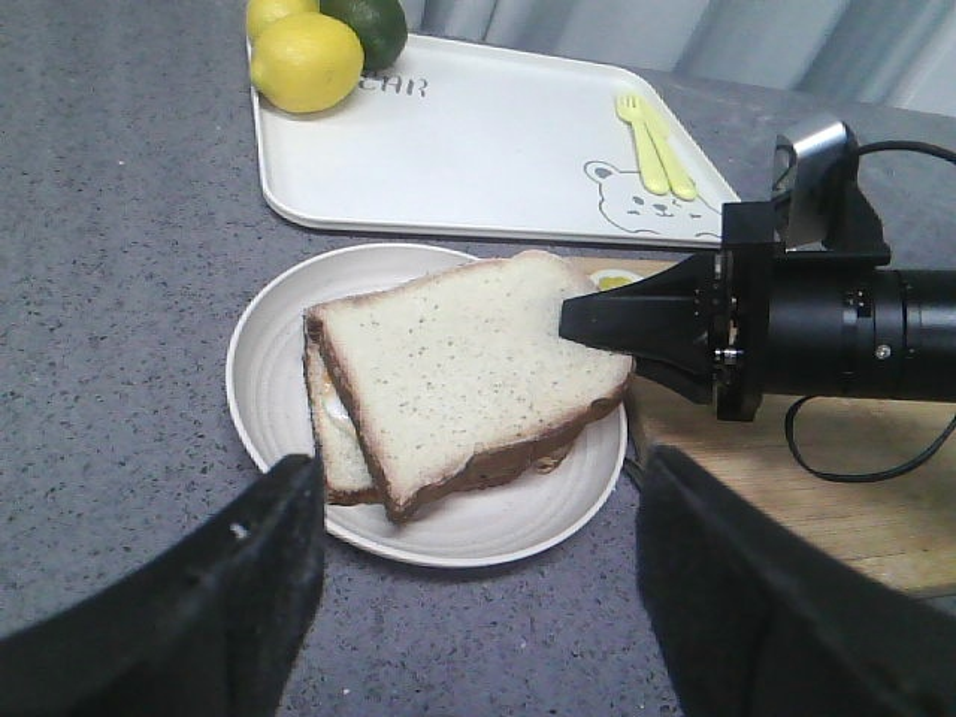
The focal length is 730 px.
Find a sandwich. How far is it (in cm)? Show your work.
Pixel: (445, 384)
Opposite edges: (312, 426), (596, 349)
Apparent size = √((596 − 312)² + (426 − 349)²) = 294 px
True size ≈ 13.3 cm
Distance from the camera = focal length × true size / apparent size = 730 × 13.3 / 294 = 33.0 cm
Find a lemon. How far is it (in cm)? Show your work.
Pixel: (306, 56)
Opposite edges: (250, 61), (362, 61)
Apparent size = 362 − 250 = 112 px
True size ≈ 7.4 cm
Distance from the camera = focal length × true size / apparent size = 730 × 7.4 / 112 = 48.2 cm
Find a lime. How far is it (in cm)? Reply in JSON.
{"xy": [380, 30], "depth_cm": 53.9}
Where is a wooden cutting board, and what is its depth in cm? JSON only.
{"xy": [891, 529], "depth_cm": 37.9}
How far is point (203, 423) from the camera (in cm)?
33.2
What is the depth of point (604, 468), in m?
0.347
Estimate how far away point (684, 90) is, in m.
0.741
